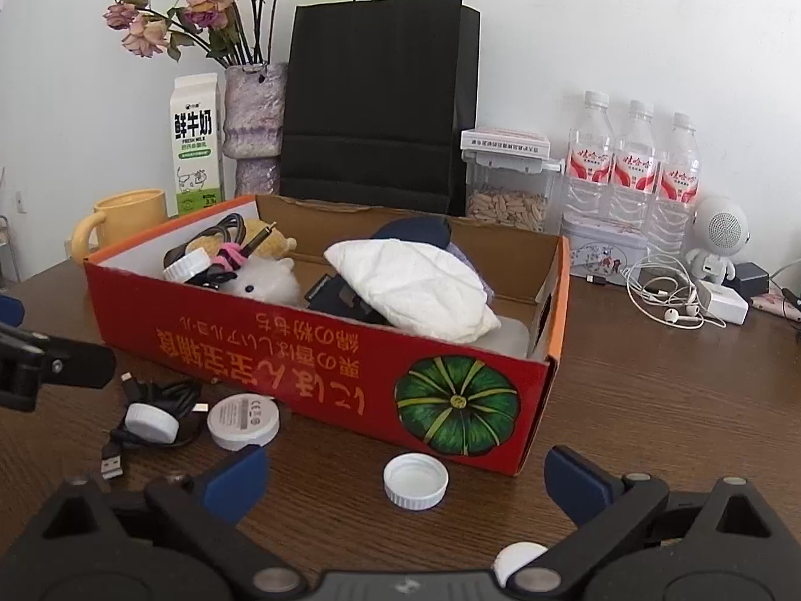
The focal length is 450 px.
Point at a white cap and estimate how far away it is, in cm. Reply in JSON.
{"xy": [416, 481], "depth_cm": 20.3}
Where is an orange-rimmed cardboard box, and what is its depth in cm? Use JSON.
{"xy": [469, 405], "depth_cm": 20.2}
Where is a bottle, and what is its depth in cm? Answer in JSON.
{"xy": [635, 151], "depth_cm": 47.7}
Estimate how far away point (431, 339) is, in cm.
19.2
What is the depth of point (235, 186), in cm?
64.9
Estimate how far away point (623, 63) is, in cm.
45.8
